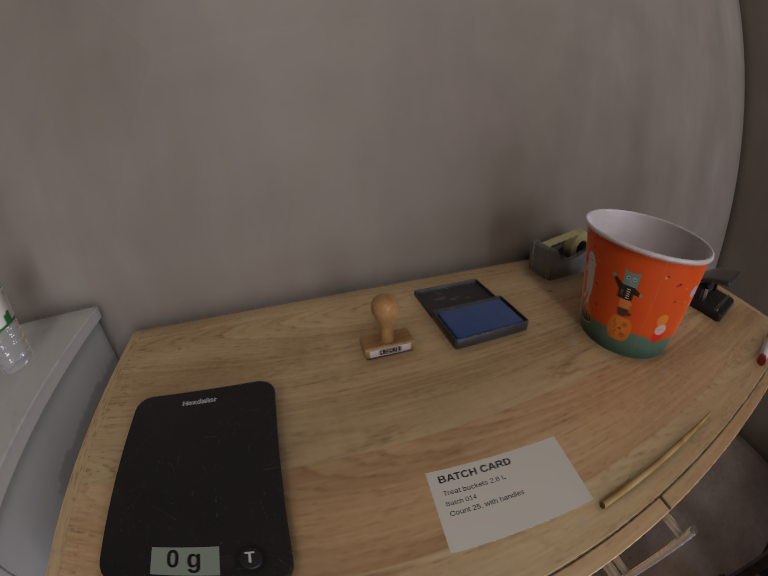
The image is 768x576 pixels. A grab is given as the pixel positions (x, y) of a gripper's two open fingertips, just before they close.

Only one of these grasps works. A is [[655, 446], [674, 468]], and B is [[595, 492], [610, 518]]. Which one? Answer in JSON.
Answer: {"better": "A", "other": "off_balance"}

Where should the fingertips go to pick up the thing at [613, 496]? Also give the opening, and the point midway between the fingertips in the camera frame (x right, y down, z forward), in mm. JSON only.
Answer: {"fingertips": [[658, 445], [676, 464]], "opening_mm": 29, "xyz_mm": [271, 160, 221]}

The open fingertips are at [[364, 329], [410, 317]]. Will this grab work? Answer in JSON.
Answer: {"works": true}

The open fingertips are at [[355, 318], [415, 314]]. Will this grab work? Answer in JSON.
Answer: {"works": true}

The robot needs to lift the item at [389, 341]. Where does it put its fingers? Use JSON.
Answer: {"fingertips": [[360, 324], [406, 311]]}

